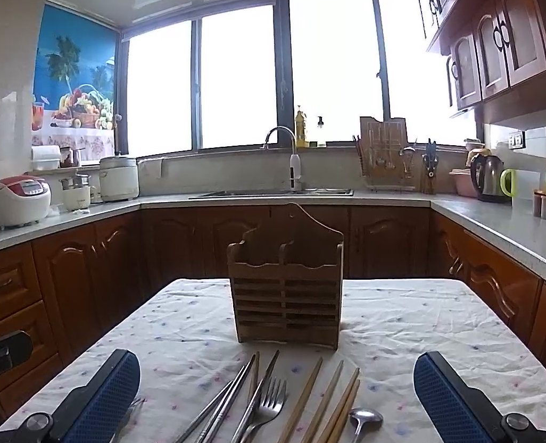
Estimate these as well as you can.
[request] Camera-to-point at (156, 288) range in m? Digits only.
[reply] 1.71
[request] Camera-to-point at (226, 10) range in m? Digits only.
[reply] 2.07
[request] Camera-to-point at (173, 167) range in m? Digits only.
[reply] 2.19
